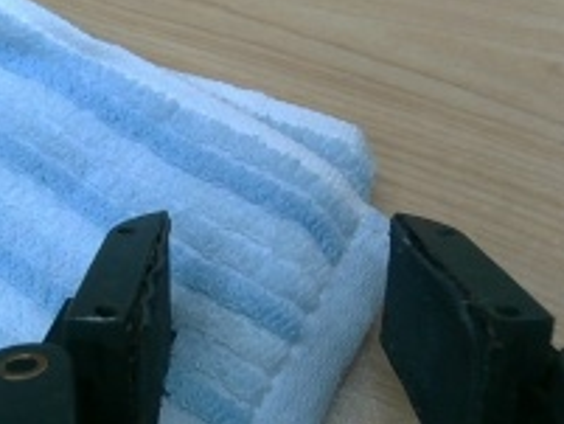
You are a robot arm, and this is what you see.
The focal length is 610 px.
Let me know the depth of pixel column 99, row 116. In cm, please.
Around 11.9cm.
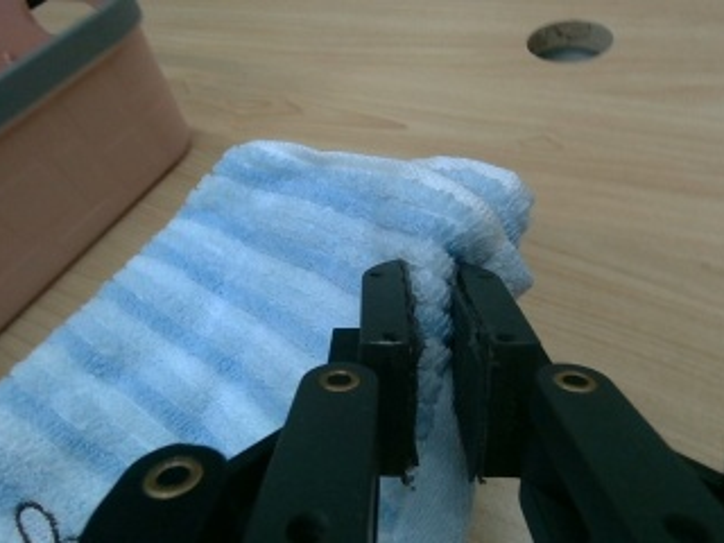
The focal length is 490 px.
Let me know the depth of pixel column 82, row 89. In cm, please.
Around 22.8cm.
